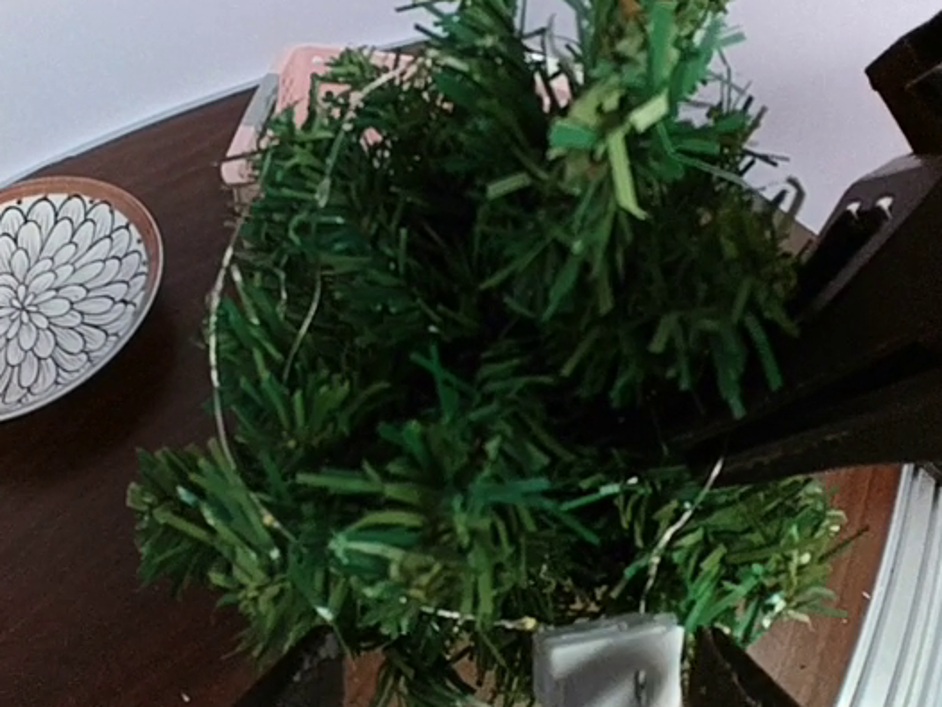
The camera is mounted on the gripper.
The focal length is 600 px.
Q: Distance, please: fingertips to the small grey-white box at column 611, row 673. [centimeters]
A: 1.6 centimeters.
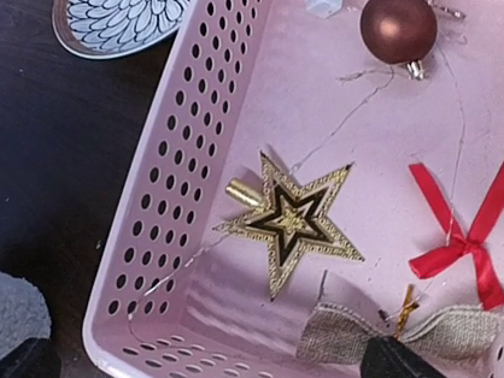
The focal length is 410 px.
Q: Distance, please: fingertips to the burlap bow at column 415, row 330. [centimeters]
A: 15.5 centimeters.
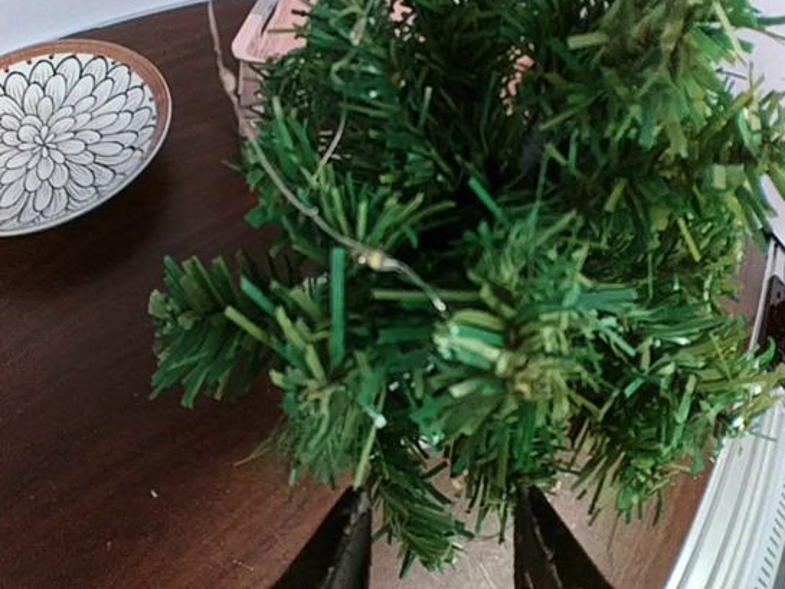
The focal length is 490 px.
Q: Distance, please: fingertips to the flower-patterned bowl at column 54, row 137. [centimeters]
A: 37.2 centimeters.
